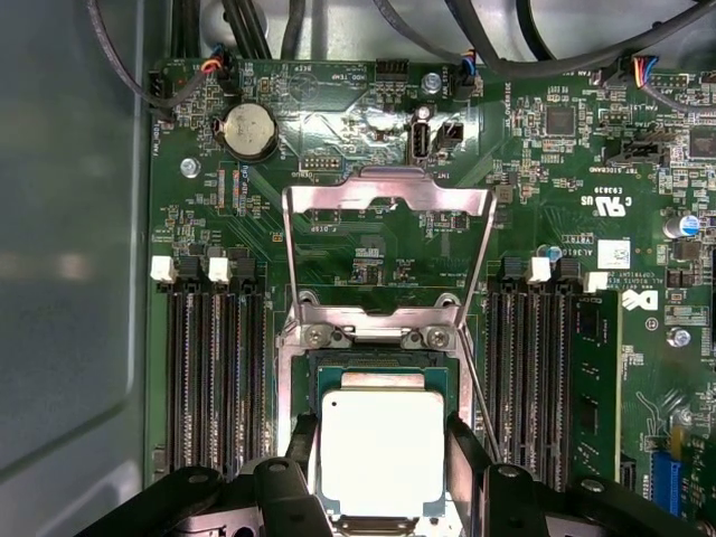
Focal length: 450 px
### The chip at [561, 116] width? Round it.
1 centimeter

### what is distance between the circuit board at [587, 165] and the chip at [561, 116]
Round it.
2 centimeters

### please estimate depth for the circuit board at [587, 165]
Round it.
18 centimeters

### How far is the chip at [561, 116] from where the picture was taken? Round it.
17 centimeters

